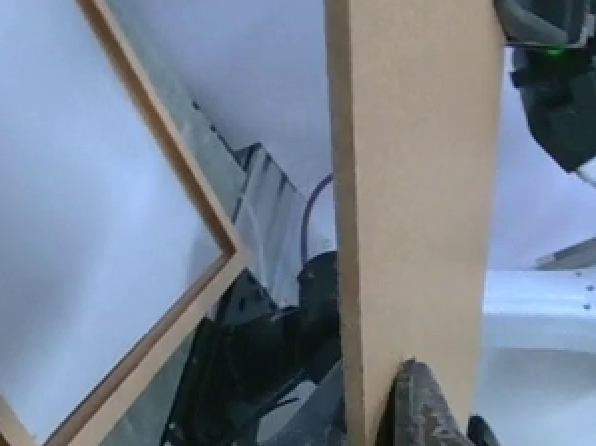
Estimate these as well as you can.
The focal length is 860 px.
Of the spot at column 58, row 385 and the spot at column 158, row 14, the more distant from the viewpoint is the spot at column 158, row 14.
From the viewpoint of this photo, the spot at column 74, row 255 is 61cm away.
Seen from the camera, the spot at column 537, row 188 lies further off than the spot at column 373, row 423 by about 80cm.
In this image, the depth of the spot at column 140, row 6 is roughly 86cm.
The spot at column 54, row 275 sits 59cm from the camera.
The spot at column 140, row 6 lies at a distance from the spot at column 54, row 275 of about 36cm.
